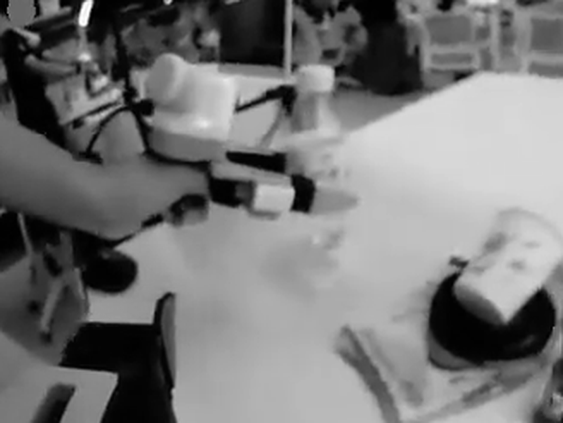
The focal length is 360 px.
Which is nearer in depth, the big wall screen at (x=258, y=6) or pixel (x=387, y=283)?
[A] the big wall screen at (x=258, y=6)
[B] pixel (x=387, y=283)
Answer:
B
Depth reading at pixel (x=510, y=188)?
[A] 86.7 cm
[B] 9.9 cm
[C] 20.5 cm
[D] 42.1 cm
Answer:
D
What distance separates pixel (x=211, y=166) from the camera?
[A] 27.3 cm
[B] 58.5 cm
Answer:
A
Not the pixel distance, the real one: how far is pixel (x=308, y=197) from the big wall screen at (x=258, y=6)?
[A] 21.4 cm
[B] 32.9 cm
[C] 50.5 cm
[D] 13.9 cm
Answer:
C
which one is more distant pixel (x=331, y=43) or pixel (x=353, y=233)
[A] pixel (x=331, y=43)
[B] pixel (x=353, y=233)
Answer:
A
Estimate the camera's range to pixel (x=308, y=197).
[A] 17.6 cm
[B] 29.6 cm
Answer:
B
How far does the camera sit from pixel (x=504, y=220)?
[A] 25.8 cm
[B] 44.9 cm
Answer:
A
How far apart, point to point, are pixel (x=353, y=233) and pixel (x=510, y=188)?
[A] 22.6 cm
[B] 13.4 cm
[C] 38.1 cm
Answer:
A
